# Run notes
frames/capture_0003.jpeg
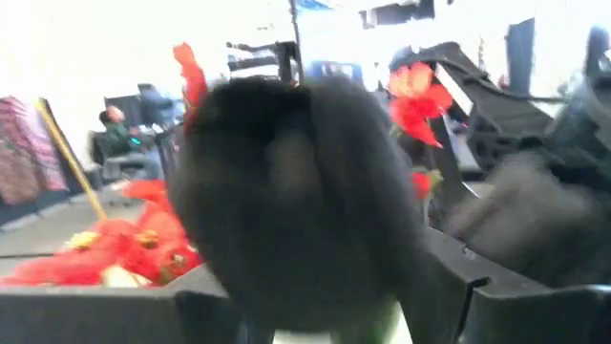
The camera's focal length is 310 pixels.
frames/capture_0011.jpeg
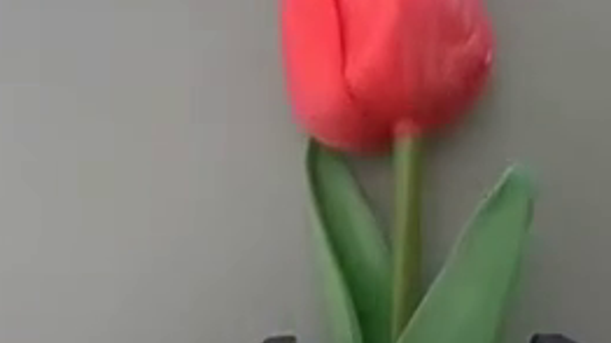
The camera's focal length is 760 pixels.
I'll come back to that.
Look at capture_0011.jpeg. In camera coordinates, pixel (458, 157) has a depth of 13.5 cm.
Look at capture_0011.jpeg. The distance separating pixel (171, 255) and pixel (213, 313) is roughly 1.3 cm.
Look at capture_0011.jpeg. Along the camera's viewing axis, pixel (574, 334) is 12.6 cm out.
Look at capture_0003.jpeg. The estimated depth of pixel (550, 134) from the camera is 26.8 cm.
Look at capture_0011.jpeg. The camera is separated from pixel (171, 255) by 13.3 cm.
